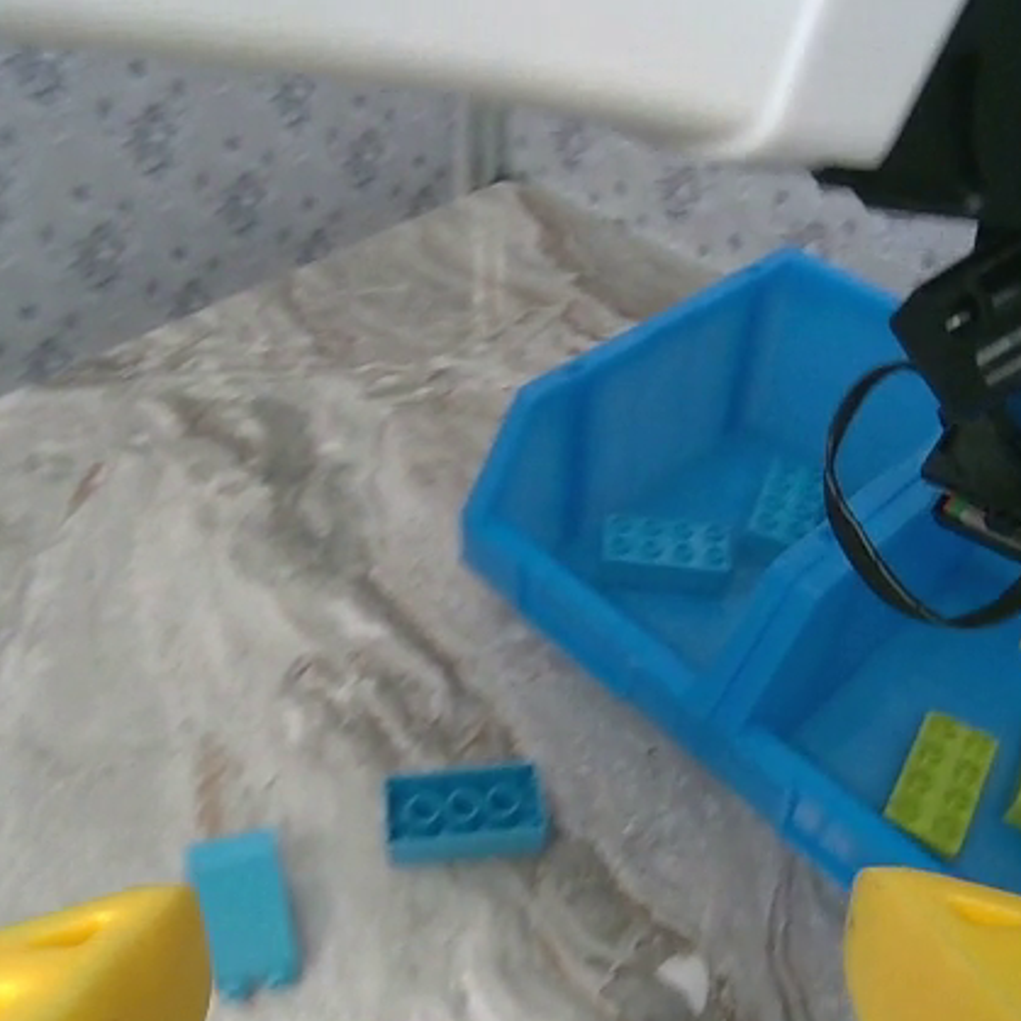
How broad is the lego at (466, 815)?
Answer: 3.6 centimetres
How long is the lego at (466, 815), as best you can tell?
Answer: 6.4 centimetres
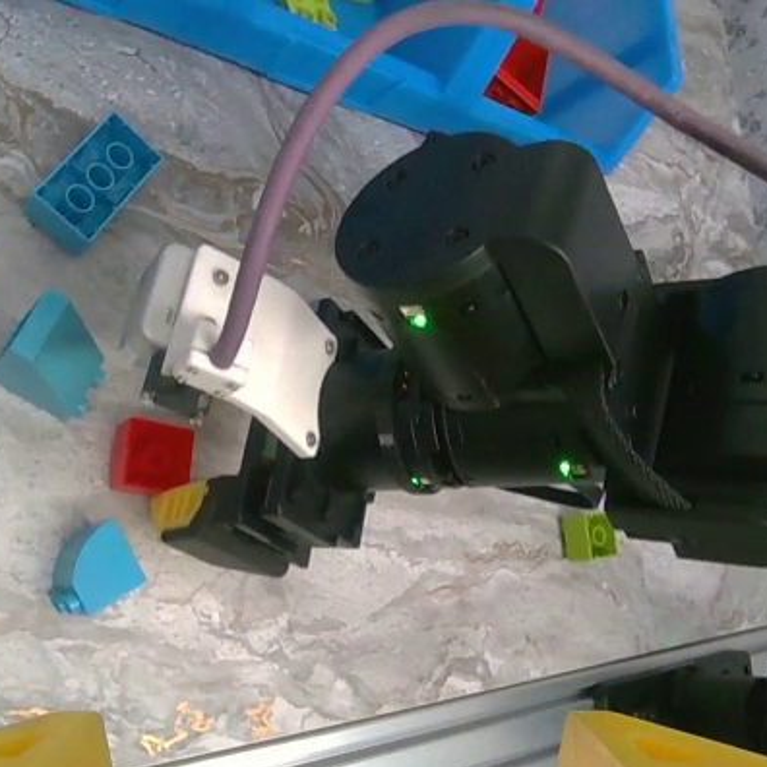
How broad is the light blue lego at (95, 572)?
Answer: 4.0 centimetres
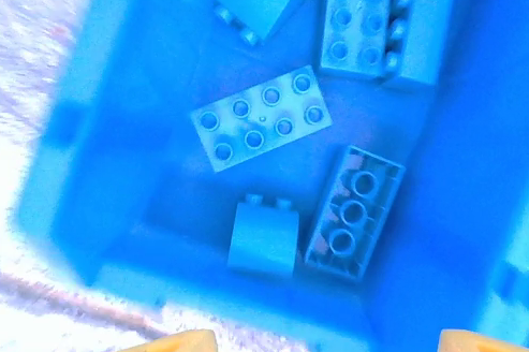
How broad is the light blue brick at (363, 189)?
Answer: 3.4 centimetres
